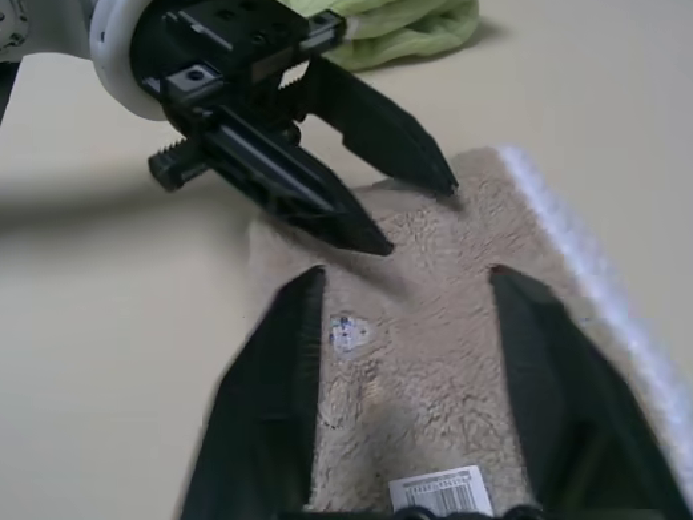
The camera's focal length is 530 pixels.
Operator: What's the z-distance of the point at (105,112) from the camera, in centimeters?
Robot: 37.2 centimetres.
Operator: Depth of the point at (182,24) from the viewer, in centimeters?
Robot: 19.6 centimetres.
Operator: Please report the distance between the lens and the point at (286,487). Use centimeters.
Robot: 7.5 centimetres.
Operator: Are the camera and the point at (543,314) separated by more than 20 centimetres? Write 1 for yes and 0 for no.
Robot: 0
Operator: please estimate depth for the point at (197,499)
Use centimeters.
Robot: 6.8 centimetres.
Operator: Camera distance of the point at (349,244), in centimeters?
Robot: 19.6 centimetres.
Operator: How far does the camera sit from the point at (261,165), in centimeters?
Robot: 18.8 centimetres.
